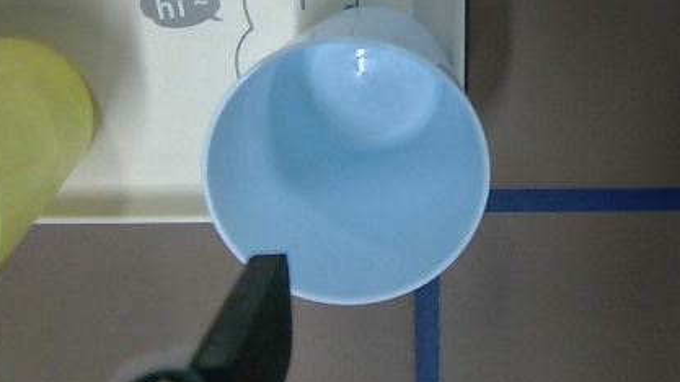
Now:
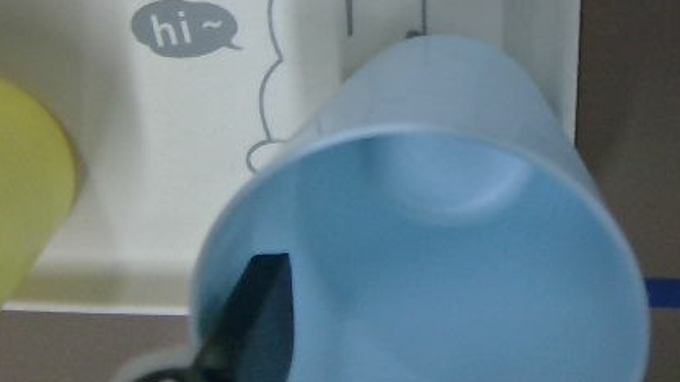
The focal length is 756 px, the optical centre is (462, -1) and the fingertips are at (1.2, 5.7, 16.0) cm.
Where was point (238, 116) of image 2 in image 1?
[219, 71]
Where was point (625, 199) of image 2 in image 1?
[505, 131]
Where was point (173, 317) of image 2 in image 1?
[166, 229]
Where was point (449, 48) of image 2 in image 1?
[373, 14]
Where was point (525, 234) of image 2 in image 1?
[428, 146]
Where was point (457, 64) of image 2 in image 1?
[378, 24]
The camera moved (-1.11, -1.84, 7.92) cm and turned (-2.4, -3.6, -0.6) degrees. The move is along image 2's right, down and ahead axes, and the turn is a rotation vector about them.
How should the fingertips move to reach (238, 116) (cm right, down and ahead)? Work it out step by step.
Match in image 1: (219, 71)
Lens distortion: small
Without the rotation = (219, 71) rotated by (2.4, 3.6, 0.6) degrees = (271, 36)
Shift in y = 36 − 116 = -80 px
Pixels from centre = 36 − (-1) = 37 px
Depth = (focal length × move down − pixels from centre × move ahead) ÷ shift = (756 × (-1.84) − 37 × 7.92) ÷ (-80) = (-1391.04 − 293.04) ÷ (-80) = -1684.08 ÷ (-80) = 21.1 cm
Right of the camera = (x − centre x) × depth ÷ focal length = (238 − 462) × 21.1 ÷ 756 = -6.3 cm
Down from the camera = (y − centre y) × depth ÷ focal length = (116 − (-1)) × 21.1 ÷ 756 = 3.3 cm
From the fingertips = (right, down, depth) − fingertips = (-6.3, 3.3, 21.1) − (1.2, 5.7, 16.0) = (-7.5, -2.4, 5.1) cm
If I closed now, would that point be between the fingertips? no
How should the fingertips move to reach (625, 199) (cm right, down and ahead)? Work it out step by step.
Match in image 1: (505, 131)
Lens distortion: small
Without the rotation = (505, 131) rotated by (2.4, 3.6, 0.6) degrees = (551, 100)
Shift in y = 100 − 199 = -99 px
Pixels from centre = 100 − (-1) = 101 px
Depth = (focal length × move down − pixels from centre × move ahead) ÷ shift = (756 × (-1.84) − 101 × 7.92) ÷ (-99) = (-1391.04 − 799.92) ÷ (-99) = -2190.96 ÷ (-99) = 22.1 cm
Right of the camera = (x − centre x) × depth ÷ focal length = (625 − 462) × 22.1 ÷ 756 = 4.8 cm
Down from the camera = (y − centre y) × depth ÷ focal length = (199 − (-1)) × 22.1 ÷ 756 = 5.8 cm
From the fingertips = (right, down, depth) − fingertips = (4.8, 5.8, 22.1) − (1.2, 5.7, 16.0) = (3.6, 0.1, 6.1) cm
If I closed now, would that point be between the fingertips? no
